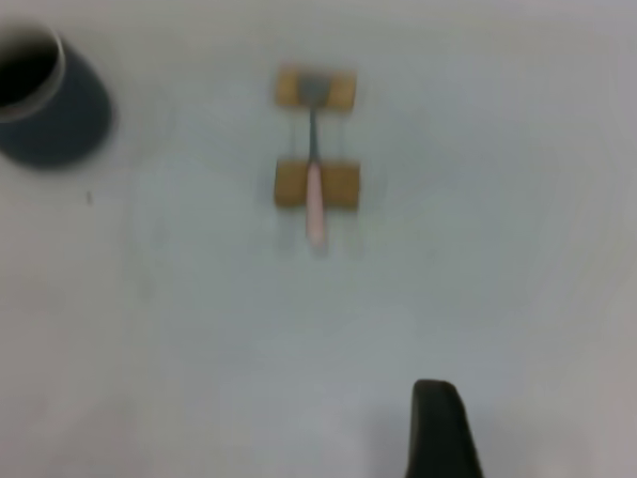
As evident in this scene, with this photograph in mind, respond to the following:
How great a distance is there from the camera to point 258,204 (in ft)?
1.633

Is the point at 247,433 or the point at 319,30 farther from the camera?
the point at 319,30

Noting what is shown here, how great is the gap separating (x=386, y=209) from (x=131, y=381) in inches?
8.77

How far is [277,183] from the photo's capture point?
469mm

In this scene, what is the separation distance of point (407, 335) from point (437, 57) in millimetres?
239

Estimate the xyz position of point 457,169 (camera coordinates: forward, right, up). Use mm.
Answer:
(509, 109, 54)

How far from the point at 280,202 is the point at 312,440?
168 millimetres

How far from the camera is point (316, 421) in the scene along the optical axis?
0.441 m

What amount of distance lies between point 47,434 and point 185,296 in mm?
128

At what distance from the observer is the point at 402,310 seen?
46.8 cm

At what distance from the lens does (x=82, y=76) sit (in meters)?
0.461

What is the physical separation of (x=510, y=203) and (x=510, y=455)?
183 millimetres

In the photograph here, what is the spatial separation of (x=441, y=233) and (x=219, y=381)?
0.640ft

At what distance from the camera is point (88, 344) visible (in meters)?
0.459

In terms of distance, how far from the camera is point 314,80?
1.724 feet

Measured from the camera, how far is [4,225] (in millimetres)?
490

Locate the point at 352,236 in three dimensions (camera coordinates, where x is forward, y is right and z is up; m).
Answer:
(0.488, 0.025, 0.002)

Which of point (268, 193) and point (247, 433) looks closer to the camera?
point (247, 433)

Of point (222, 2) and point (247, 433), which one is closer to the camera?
point (247, 433)

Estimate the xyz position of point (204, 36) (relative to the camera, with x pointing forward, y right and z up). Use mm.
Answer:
(554, -96, 171)

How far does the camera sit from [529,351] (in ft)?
1.502
